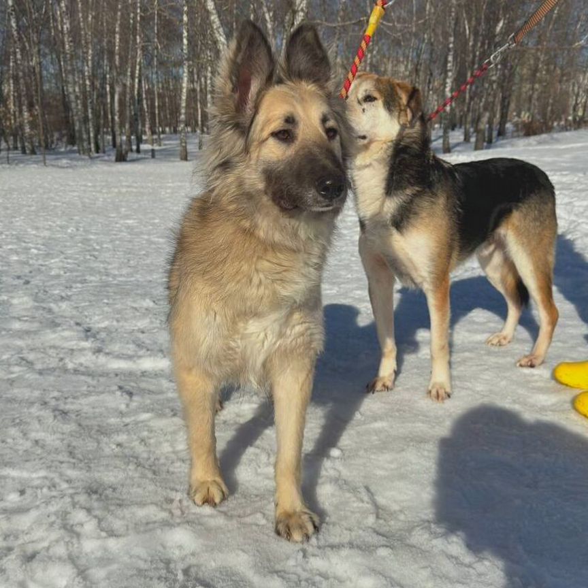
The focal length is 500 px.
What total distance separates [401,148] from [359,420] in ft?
6.09

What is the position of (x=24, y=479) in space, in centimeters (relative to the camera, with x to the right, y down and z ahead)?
(-123, 84, 226)

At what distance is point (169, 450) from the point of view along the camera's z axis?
2.60 m

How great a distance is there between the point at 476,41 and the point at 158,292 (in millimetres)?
22252

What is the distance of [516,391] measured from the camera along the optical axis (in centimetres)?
328

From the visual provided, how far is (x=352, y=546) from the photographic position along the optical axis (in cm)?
193

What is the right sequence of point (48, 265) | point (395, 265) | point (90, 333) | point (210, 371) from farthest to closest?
point (48, 265)
point (90, 333)
point (395, 265)
point (210, 371)

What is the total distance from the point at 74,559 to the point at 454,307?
166 inches

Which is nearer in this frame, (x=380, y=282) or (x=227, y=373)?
(x=227, y=373)

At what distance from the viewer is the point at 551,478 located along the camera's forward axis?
7.82 ft

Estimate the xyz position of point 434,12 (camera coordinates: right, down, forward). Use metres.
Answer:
(5.86, -11.73, 20.69)

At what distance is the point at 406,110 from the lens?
3.44 meters

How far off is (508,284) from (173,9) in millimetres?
24544

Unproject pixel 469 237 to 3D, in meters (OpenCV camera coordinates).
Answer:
(1.27, -0.41, 3.61)

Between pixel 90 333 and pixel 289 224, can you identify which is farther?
pixel 90 333

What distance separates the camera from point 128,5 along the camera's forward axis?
24.0 metres

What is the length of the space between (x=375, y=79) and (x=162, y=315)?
268 cm

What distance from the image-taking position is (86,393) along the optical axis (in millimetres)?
3104

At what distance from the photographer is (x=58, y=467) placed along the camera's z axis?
2.35 m

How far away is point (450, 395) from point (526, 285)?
1.31m

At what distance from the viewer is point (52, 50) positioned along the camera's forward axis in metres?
27.6

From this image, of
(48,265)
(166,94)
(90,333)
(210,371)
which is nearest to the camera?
(210,371)
